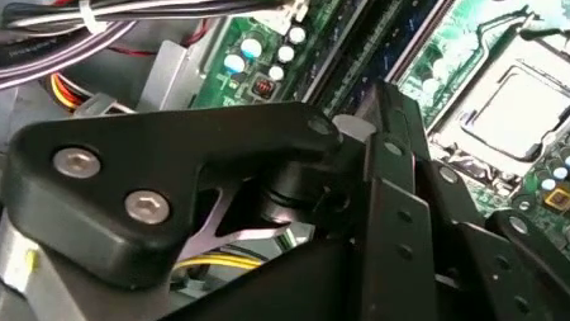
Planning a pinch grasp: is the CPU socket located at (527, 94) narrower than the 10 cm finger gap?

yes

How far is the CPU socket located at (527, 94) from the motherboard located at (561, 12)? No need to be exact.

Best guess: 3 cm.

